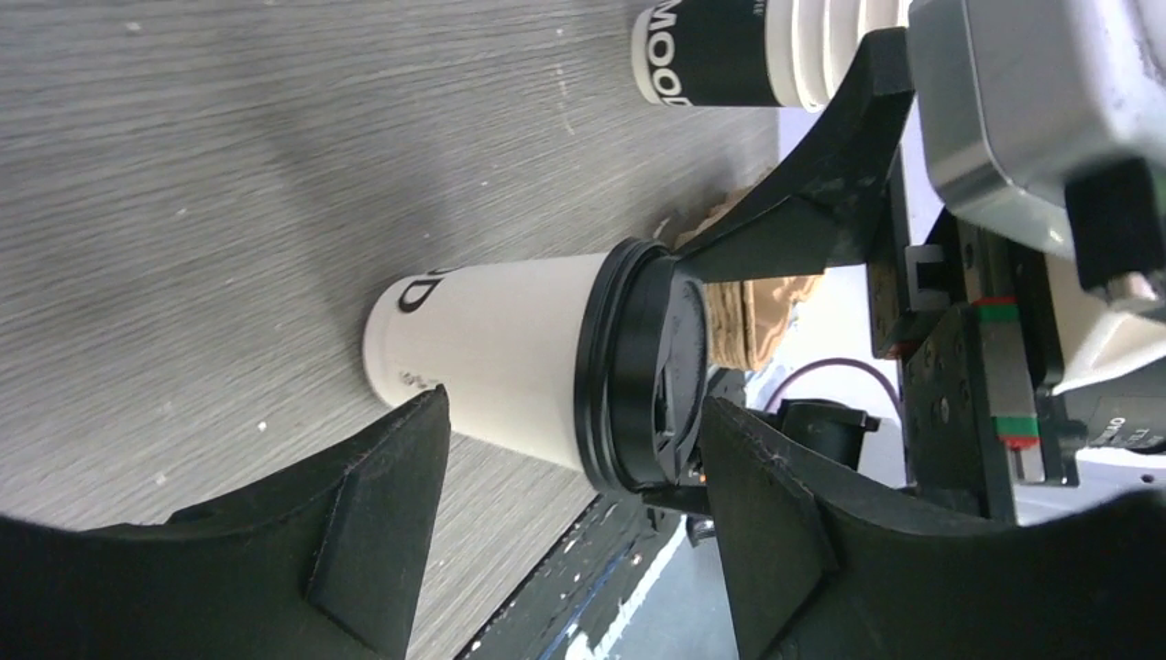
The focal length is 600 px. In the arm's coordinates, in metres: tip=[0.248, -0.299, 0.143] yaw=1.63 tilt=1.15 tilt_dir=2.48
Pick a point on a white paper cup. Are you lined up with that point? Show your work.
White paper cup: pixel (499, 330)
Spot straight below the gripper: (289, 359)
Gap right in the image: about 0.028 m
Gap up in the image: about 0.012 m
Image right, in the arm's axes = (cos(yaw), sin(yaw)) = (cos(1.63), sin(1.63)) = (-0.059, 0.998)
Image up, in the arm's axes = (-sin(yaw), cos(yaw)) = (-0.998, -0.059)
Move = gap right * image right + gap up * image up = 0.028 * (-0.059, 0.998) + 0.012 * (-0.998, -0.059) = (-0.014, 0.027) m
Goal = tip + move = (0.248, -0.299) + (-0.014, 0.027) = (0.234, -0.272) m
Length of the move = sqrt((-0.014)^2 + 0.027^2) = 0.030 m
Lined up (within 0.02 m)? 0.030 >= 0.02, so no
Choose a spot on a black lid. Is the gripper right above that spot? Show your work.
Black lid: pixel (641, 374)
Spot straight below the gripper: (289, 359)
Gap right in the image: about 0.032 m
Gap up in the image: about 0.002 m
Image right, in the arm's axes = (cos(yaw), sin(yaw)) = (cos(1.63), sin(1.63)) = (-0.059, 0.998)
Image up, in the arm's axes = (-sin(yaw), cos(yaw)) = (-0.998, -0.059)
Move = gap right * image right + gap up * image up = 0.032 * (-0.059, 0.998) + 0.002 * (-0.998, -0.059) = (-0.004, 0.032) m
Goal = tip + move = (0.248, -0.299) + (-0.004, 0.032) = (0.244, -0.267) m
Length of the move = sqrt((-0.004)^2 + 0.032^2) = 0.032 m
Lined up (within 0.02 m)? 0.032 >= 0.02, so no
